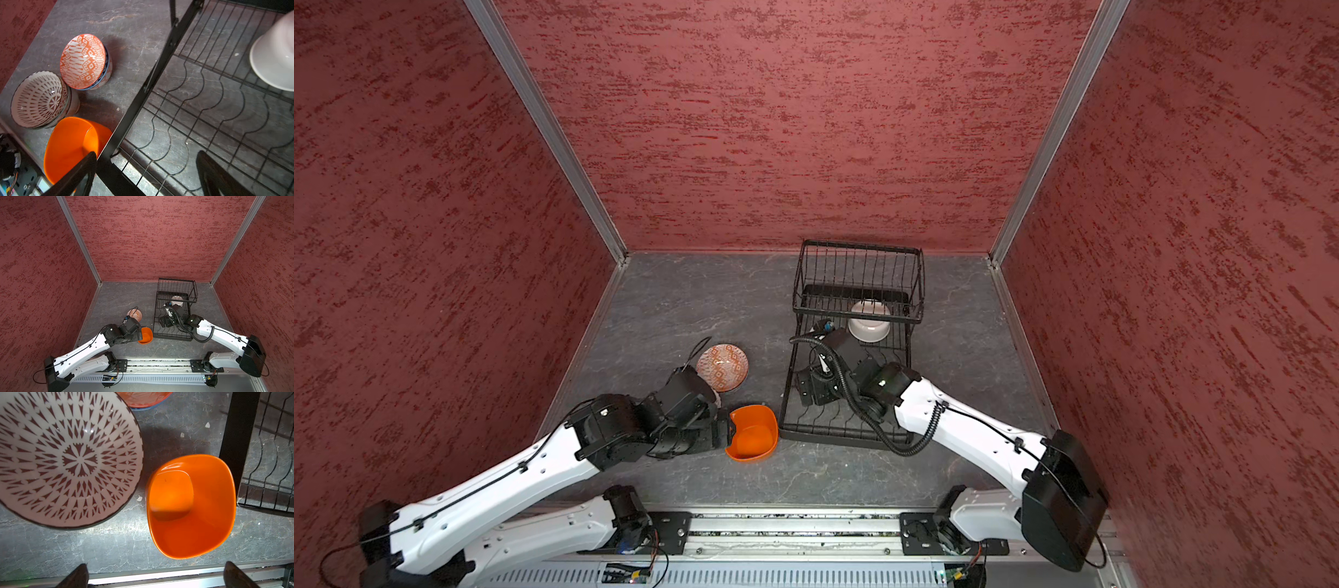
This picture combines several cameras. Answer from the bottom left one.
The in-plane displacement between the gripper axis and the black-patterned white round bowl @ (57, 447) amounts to 96mm to the left and 58mm up.
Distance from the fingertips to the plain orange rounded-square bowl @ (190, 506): 165mm.
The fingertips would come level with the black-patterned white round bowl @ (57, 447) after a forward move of 85mm.
